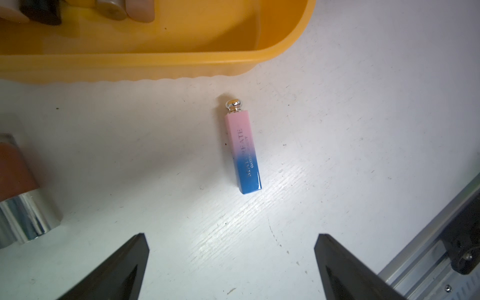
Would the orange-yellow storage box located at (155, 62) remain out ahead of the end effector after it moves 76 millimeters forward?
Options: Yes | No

No

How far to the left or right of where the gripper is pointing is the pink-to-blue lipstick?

Right by 5 millimeters

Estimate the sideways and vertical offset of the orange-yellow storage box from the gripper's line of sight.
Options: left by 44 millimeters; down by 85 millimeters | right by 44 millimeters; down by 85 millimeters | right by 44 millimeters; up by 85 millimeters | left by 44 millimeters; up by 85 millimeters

left by 44 millimeters; up by 85 millimeters

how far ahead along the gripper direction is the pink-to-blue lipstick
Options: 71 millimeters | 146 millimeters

71 millimeters

